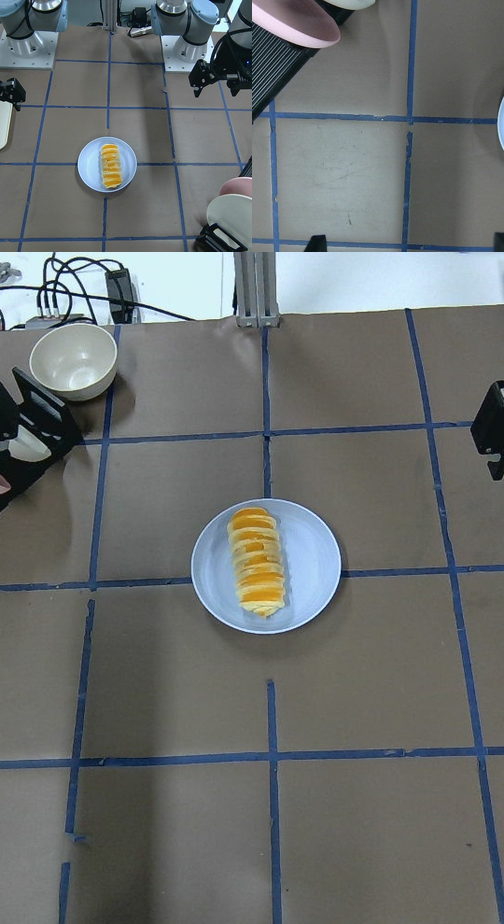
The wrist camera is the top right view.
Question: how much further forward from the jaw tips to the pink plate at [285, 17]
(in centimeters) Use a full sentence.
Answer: The remaining forward travel before the fingers are even with the pink plate at [285, 17] is 17.0 centimeters.

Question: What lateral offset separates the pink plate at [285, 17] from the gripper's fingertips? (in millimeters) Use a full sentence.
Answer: Relative to the jaws, the side-to-side position of the pink plate at [285, 17] is 128 millimeters left.

